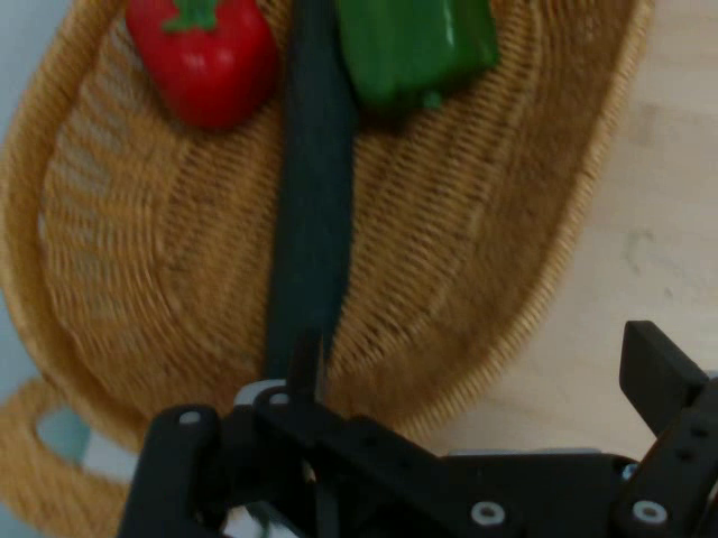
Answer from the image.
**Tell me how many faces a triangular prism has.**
Five faces

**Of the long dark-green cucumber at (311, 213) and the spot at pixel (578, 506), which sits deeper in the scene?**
The long dark-green cucumber at (311, 213), by depth.

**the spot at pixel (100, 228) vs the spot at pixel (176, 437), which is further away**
Looks like the spot at pixel (100, 228).

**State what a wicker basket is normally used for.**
It is normally used for holding, storing or carrying items such as food.

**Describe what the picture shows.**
A black gripper is in front of a brown woven basket holding a round red item with a green top, a long dark-green vegetable and a green pepper.

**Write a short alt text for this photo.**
A robot gripper reaches over a woven basket of red and green vegetables on a light wooden surface.

